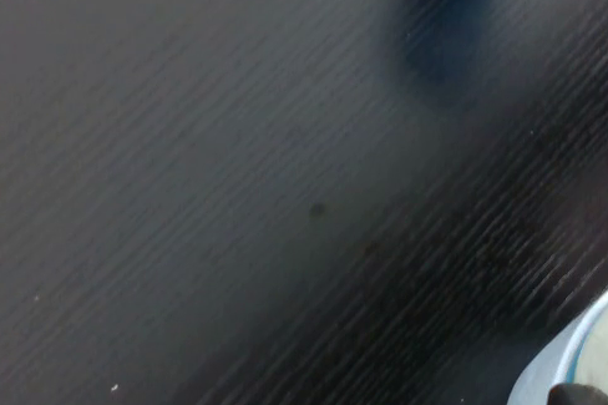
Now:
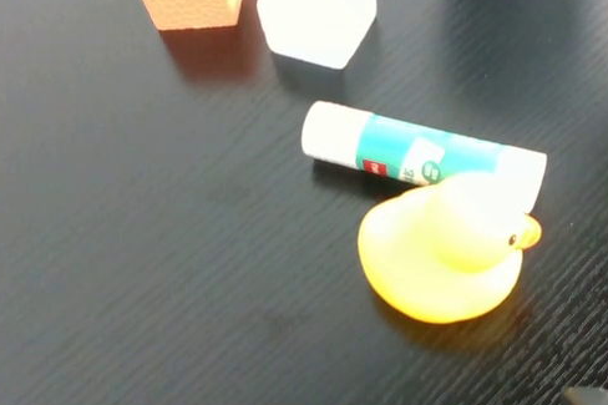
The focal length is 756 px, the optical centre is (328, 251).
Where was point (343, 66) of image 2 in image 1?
out of view
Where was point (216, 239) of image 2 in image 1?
out of view
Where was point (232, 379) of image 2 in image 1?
out of view
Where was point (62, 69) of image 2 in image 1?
out of view
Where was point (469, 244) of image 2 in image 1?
out of view
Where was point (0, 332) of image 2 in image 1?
out of view
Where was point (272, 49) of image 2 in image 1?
out of view
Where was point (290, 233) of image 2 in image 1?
out of view
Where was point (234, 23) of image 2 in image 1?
out of view
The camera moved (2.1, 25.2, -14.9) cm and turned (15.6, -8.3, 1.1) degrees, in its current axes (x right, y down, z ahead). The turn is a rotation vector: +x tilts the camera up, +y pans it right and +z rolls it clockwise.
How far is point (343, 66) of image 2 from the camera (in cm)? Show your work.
In image 1: out of view, so can't triangulate
Depth by eye ≈ 29.4 cm
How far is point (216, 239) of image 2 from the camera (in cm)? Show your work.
In image 1: out of view, so can't triangulate
Depth by eye ≈ 26.0 cm
